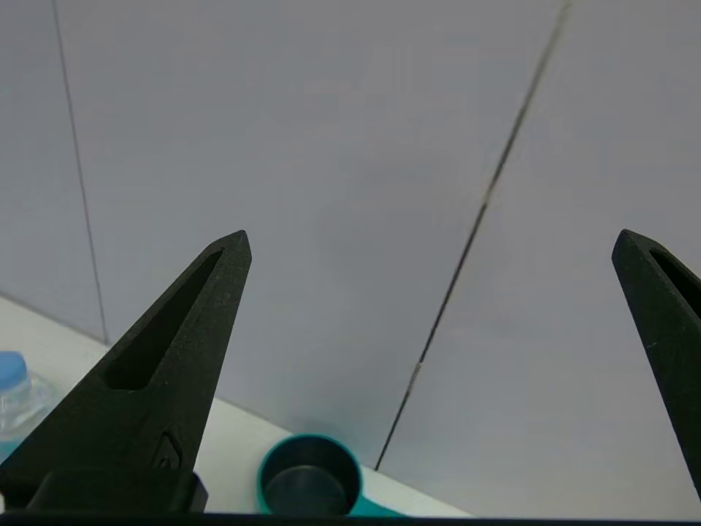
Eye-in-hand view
Q: Tell me how far it is between the surface at (x=356, y=46) and the surface at (x=637, y=60). Report lengths in millimetres.
A: 189 millimetres
Q: distance the surface at (x=4, y=418) and the surface at (x=293, y=250)
Report lengths in millimetres.
A: 298 millimetres
Q: How far is the surface at (x=41, y=246) from me, looking through this camera (millimetres)?
A: 641 millimetres
Q: please estimate depth for the surface at (x=299, y=497)
Report lengths in millimetres.
A: 560 millimetres
Q: If I'm looking through this camera, how far away is the surface at (x=637, y=60) (millimetres)?
A: 276 millimetres
Q: Work out how far the surface at (x=4, y=418) is from the camera's viewpoint. Report lengths in millimetres.
A: 448 millimetres
